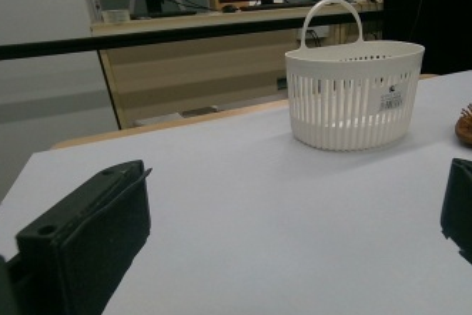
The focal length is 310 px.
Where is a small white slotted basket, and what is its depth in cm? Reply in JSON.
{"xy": [352, 79], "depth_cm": 30.4}
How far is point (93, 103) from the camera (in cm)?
132.0
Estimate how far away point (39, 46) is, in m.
0.941
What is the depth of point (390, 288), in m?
0.182
